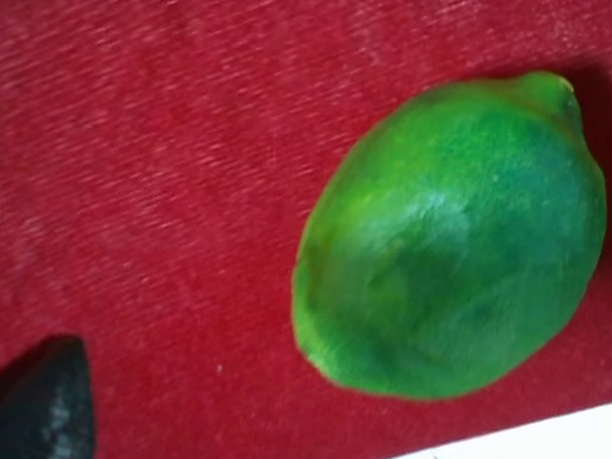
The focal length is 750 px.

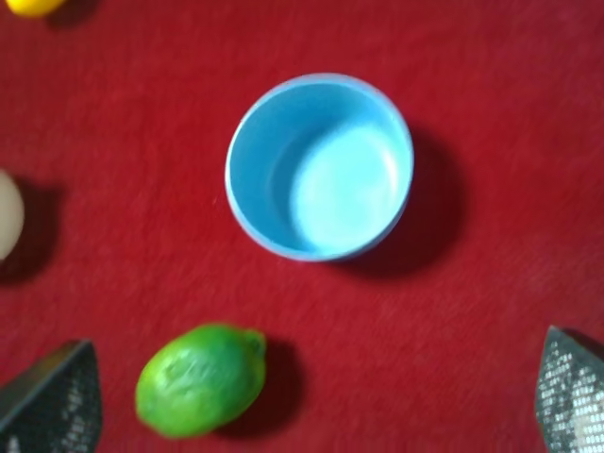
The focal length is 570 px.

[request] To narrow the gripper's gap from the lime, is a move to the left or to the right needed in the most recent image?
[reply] Left
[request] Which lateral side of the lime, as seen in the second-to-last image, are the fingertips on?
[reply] Left
